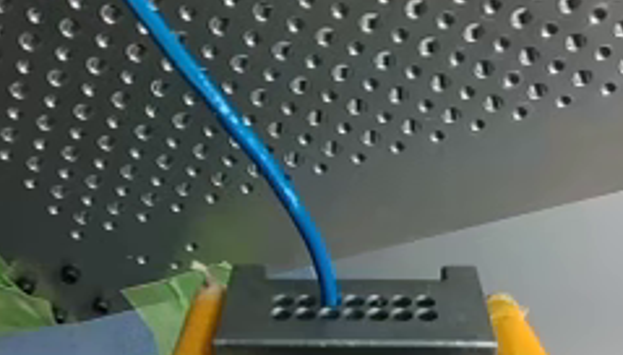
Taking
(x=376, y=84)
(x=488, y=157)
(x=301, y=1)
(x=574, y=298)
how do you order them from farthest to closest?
(x=574, y=298)
(x=488, y=157)
(x=376, y=84)
(x=301, y=1)

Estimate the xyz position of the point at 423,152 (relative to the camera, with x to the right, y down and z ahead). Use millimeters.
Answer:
(55, -12, 380)

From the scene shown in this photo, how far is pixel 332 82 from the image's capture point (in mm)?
353

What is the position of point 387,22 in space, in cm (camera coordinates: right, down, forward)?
(3.2, -6.5, 33.2)

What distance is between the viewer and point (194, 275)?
44.8 centimetres

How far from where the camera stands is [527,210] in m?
0.405

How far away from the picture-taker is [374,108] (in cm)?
36.2

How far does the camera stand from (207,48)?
348mm

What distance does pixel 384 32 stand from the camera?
0.335 meters

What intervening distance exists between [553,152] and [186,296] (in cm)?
22.3

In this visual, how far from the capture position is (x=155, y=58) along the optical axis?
1.142 feet

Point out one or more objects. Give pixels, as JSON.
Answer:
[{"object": "blue cable", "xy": [220, 113]}]

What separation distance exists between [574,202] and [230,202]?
0.191m

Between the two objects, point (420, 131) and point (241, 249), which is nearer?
point (420, 131)

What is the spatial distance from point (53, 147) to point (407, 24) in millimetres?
180

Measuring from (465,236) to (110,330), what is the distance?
29.8 cm

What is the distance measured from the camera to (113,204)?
415 mm

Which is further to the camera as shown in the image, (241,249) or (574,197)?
(241,249)
